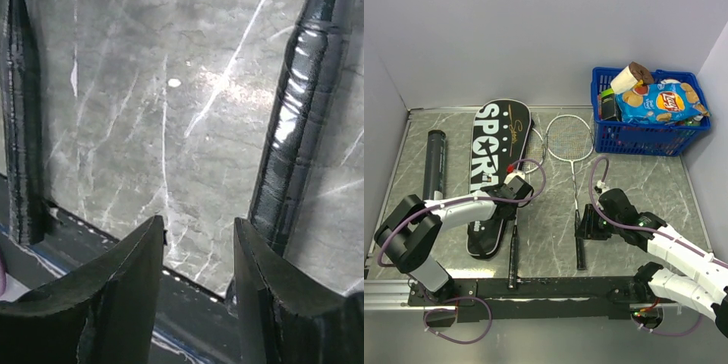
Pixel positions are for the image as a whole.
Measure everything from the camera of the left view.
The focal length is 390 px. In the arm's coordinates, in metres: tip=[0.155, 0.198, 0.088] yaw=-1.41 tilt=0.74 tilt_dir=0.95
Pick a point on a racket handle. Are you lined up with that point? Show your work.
Racket handle: pixel (302, 91)
Going straight down, the gripper lands at: (263, 179)
Error right in the picture ~ 0.016 m
Error up in the picture ~ 0.045 m
Picture right, in the arm's axes = (cos(yaw), sin(yaw)) = (cos(-1.41), sin(-1.41)) = (0.160, -0.987)
Picture up, in the arm's axes = (-sin(yaw), cos(yaw)) = (0.987, 0.160)
Move = error right * picture right + error up * picture up = 0.016 * (0.160, -0.987) + 0.045 * (0.987, 0.160) = (0.047, -0.009) m
Target = tip + move = (0.155, 0.198) + (0.047, -0.009) = (0.202, 0.189) m
Distance to move = sqrt(0.047**2 + (-0.009)**2) = 0.048 m
Lined up (within 0.02 m)? 0.048 >= 0.02, so no
